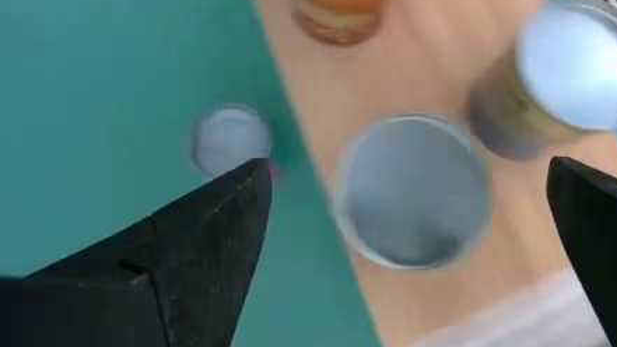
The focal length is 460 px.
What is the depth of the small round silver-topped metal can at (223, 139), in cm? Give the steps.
Real size: about 6.0 cm
Opposite edges: (191, 152), (264, 124)
Size in pixels = sqrt((264 - 191)^2 + (152 - 124)^2) = 78 px
Depth = focal length * real size / size in pixels = 460 * 6.0 / 78 = 35.4 cm
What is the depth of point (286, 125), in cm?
44.6
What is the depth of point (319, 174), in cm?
29.3
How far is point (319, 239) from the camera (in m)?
0.42
